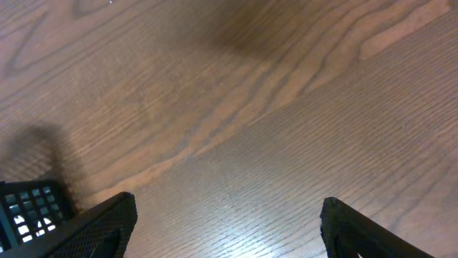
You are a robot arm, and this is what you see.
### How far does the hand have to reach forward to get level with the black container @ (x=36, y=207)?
13 cm

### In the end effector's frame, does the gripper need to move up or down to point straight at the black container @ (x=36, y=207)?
down

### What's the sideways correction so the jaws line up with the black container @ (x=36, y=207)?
22 cm left

